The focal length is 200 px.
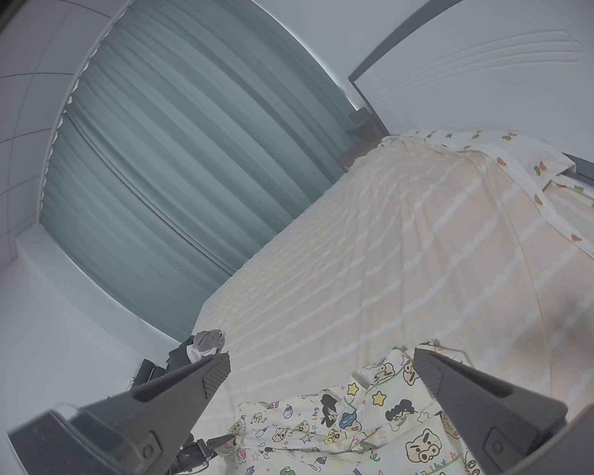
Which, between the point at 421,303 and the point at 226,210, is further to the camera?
the point at 226,210

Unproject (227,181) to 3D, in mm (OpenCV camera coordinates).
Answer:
(-547, -440, 1483)

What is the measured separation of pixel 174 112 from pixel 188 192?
24.95 inches

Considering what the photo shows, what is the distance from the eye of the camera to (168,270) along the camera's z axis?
1.816 meters

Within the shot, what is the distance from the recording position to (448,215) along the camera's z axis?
0.314 metres

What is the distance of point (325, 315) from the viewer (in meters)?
0.484

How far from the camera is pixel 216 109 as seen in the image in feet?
4.112

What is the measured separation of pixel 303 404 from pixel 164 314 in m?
2.516

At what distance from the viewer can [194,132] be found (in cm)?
131.1

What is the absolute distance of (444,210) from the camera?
0.323 metres

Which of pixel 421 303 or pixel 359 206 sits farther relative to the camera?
pixel 359 206

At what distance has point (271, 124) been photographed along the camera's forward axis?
1325mm

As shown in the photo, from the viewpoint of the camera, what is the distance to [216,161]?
1.415m

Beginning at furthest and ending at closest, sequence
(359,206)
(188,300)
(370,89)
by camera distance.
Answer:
(188,300), (370,89), (359,206)

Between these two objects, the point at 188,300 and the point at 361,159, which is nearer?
the point at 361,159

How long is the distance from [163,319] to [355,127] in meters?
2.934

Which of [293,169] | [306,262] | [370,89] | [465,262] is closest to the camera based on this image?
[465,262]

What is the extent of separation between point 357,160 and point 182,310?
2.379m

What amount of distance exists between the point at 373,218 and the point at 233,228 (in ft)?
4.375

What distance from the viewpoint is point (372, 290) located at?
41.7 cm

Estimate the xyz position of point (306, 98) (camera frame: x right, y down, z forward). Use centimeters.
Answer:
(5.2, -101.3, 127.1)

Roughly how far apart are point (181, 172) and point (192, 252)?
720 millimetres

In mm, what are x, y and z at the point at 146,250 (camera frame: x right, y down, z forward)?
(-1516, 96, 1707)
